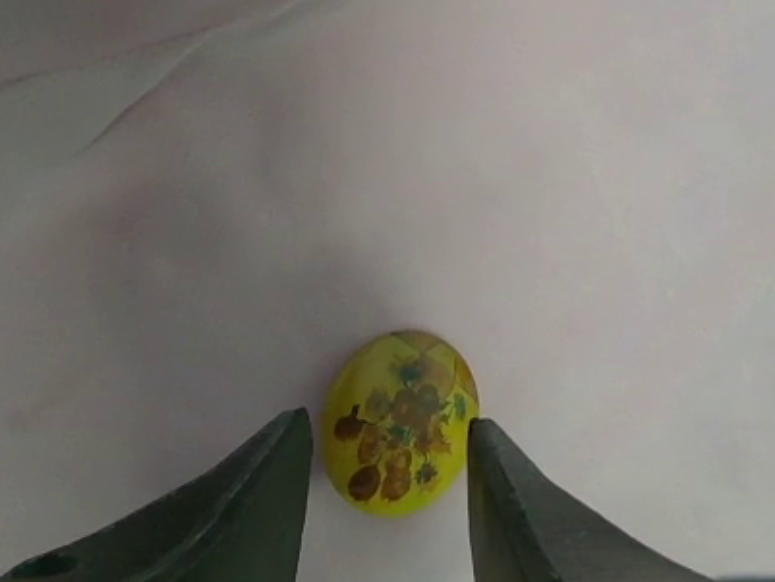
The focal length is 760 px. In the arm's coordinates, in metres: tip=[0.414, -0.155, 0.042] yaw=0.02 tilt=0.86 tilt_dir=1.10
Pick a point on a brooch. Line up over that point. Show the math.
Brooch: at (404, 420)
Spot straight below the gripper: (351, 411)
Error right in the picture ≈ 0.012 m
Error up in the picture ≈ -0.002 m
Picture right, in the arm's axes = (cos(yaw), sin(yaw)) = (cos(0.02), sin(0.02)) = (1.000, 0.020)
Picture up, in the arm's axes = (-sin(yaw), cos(yaw)) = (-0.020, 1.000)
Move = error right · picture right + error up · picture up = 0.012 · (1.000, 0.020) + (-0.002) · (-0.020, 1.000) = (0.012, -0.002) m
New position = tip + move = (0.414, -0.155) + (0.012, -0.002) = (0.426, -0.157) m
Length of the move = √(0.012² + (-0.002)²) = 0.012 m
Lined up already (within 0.02 m)? 0.012 < 0.02, so yes
